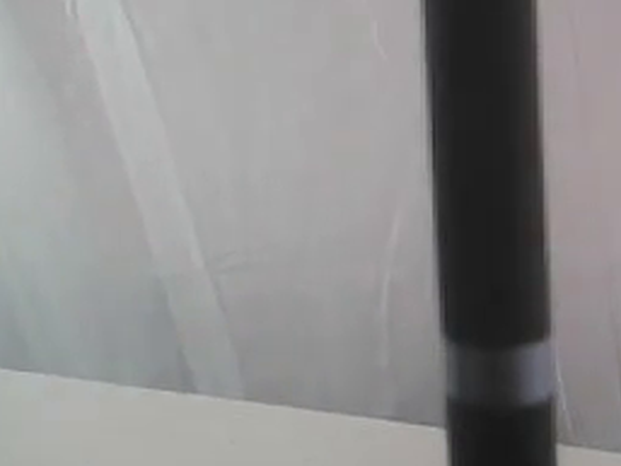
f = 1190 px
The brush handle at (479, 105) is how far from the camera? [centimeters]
9.9
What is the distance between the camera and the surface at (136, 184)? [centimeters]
103.4
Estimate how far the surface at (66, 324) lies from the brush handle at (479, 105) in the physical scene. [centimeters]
110.1
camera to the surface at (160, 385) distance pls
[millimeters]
1110
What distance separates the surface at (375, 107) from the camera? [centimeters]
84.3
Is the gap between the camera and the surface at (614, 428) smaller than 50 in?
Yep
